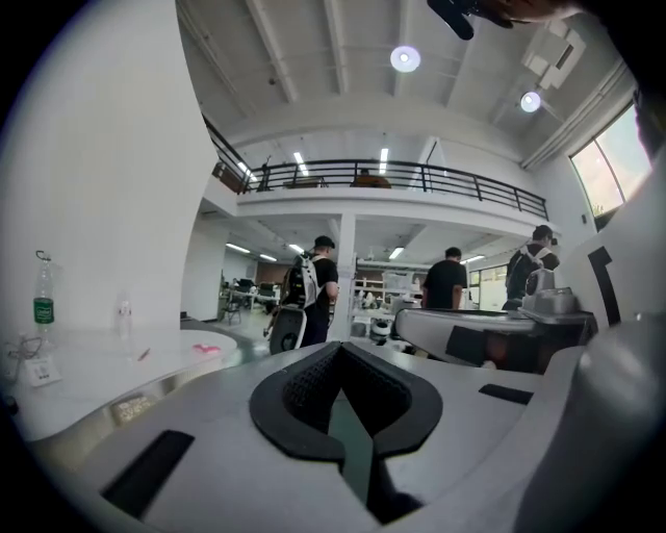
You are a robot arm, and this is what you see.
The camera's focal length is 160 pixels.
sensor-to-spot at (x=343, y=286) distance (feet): 7.8
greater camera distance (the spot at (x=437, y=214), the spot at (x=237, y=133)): spot at (x=237, y=133)
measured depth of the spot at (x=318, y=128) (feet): 10.8
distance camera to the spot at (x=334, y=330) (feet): 7.6
